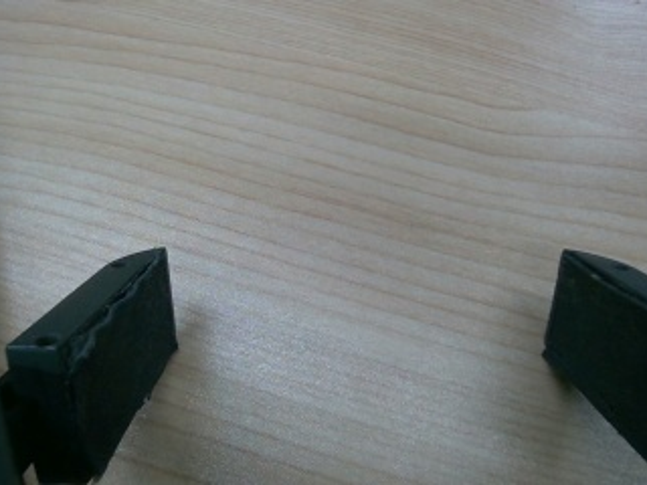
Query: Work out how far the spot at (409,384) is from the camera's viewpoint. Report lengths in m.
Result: 0.095m
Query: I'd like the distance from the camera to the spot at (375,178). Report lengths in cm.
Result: 12.0cm
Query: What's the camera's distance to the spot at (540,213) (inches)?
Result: 4.5in
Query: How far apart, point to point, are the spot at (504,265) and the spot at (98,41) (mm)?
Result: 147mm
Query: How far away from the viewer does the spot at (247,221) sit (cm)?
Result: 11.4cm
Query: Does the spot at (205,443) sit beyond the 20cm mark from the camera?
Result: No
